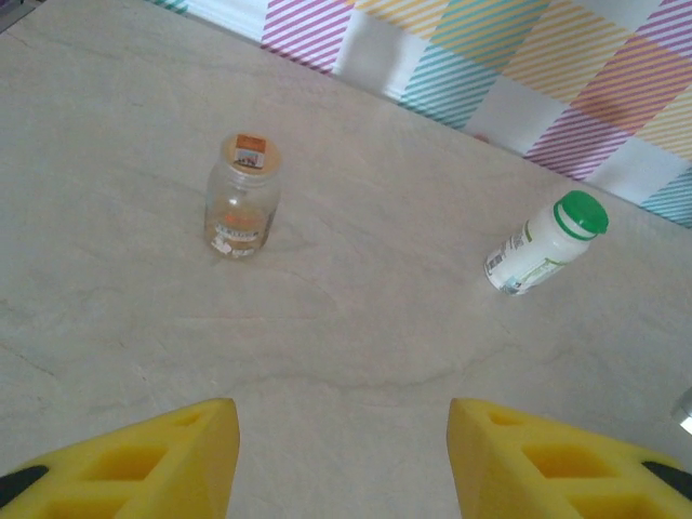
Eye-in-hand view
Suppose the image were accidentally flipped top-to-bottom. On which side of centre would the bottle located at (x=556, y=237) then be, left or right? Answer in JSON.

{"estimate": "right"}

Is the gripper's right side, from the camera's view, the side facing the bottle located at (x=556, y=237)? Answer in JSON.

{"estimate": "yes"}

